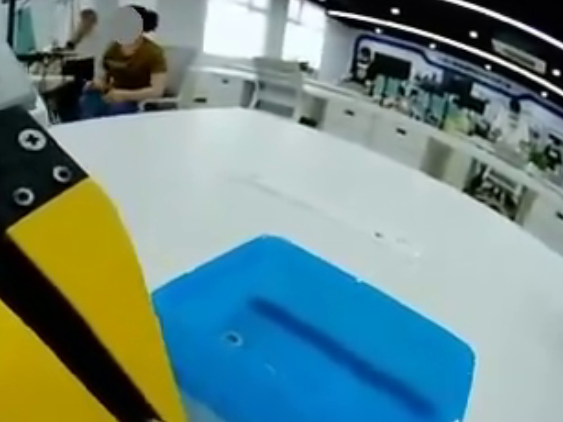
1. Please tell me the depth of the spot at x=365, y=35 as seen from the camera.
226.6 inches
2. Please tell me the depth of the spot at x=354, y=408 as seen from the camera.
8.4 inches
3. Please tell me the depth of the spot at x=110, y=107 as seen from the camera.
74.7 inches
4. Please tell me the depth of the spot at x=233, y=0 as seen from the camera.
180.7 inches
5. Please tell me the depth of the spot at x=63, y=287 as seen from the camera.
2.1 inches
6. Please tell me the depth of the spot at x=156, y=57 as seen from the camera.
79.9 inches
